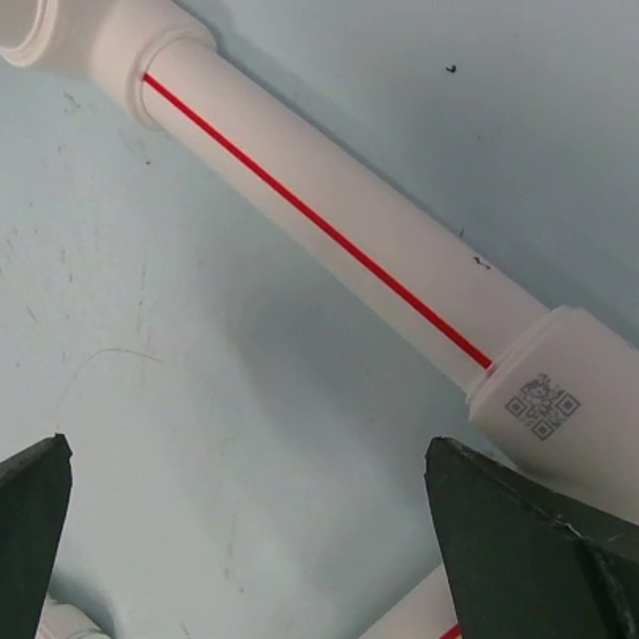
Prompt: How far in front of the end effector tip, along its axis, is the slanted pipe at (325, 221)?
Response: Roughly 0.042 m

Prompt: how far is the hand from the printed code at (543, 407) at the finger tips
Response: Roughly 0.067 m

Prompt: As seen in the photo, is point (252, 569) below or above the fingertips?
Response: Below

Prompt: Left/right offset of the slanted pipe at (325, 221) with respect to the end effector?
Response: Right 0.019 m

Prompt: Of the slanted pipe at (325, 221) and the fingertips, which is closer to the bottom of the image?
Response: The fingertips

